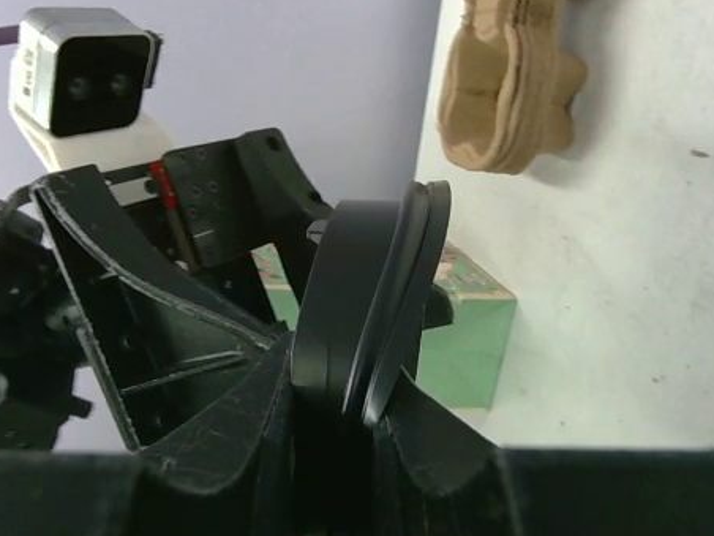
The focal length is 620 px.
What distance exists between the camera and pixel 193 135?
0.695m

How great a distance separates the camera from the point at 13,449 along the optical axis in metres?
0.311

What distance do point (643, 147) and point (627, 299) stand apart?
9.4 cm

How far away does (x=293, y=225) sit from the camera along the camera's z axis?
0.261 meters

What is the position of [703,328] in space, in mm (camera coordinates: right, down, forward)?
(187, 32, 338)

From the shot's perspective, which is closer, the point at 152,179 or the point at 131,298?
the point at 131,298

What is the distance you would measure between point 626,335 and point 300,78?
0.467 meters

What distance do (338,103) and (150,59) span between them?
0.492 m

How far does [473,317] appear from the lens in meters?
0.510

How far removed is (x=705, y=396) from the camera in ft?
1.099

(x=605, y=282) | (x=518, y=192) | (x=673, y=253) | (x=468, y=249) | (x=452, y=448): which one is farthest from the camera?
(x=468, y=249)

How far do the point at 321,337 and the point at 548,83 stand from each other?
0.351m

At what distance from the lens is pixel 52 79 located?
0.736 feet

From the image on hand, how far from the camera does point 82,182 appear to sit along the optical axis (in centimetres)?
20.8

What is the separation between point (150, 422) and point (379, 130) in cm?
59.2

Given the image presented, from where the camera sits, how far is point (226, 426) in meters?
0.088

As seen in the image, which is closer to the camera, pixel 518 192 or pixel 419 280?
pixel 419 280

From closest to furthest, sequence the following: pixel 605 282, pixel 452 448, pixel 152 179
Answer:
pixel 452 448 → pixel 152 179 → pixel 605 282

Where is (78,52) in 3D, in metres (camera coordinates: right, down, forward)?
(-0.103, -0.079, 0.226)

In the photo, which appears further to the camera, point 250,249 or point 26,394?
point 26,394

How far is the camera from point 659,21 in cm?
37.6

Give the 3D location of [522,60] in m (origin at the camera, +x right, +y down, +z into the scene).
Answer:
(0.105, -0.132, 0.398)

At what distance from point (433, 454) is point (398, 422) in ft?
0.044
